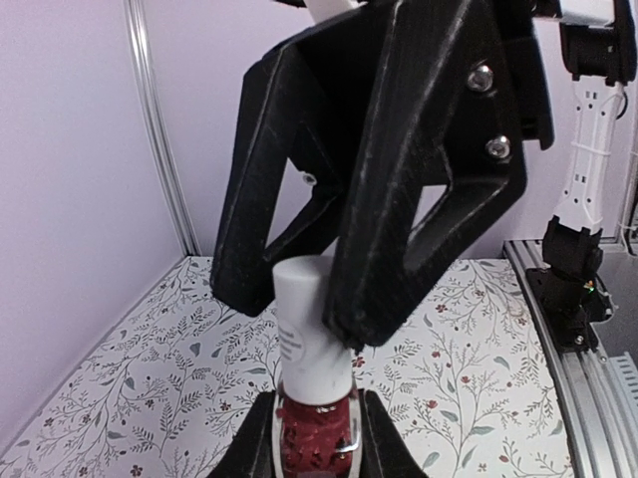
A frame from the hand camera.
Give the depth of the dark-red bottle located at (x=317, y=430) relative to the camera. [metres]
0.07 m

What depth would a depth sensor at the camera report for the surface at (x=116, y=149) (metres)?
0.60 m

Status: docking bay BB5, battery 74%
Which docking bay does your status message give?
The status message gives docking bay BB5.

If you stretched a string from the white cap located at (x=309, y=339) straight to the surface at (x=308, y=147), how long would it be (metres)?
0.06 m

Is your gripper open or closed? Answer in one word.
Closed

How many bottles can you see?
I can see one bottle.

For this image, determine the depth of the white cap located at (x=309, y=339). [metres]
0.07 m

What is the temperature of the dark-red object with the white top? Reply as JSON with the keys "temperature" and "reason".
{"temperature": null, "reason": "I can't tell the temperature from a photo."}

